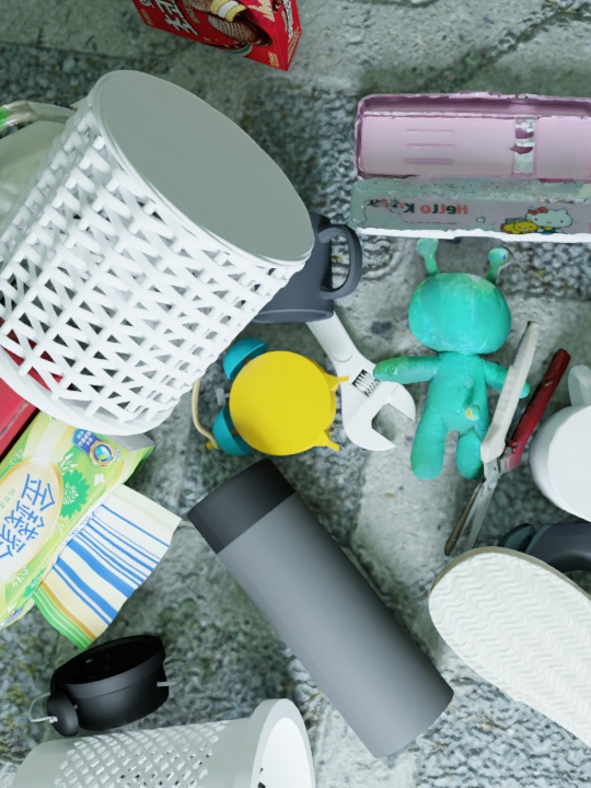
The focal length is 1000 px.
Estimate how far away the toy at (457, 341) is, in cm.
80.0
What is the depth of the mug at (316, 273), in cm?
79.3
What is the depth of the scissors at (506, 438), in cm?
79.1
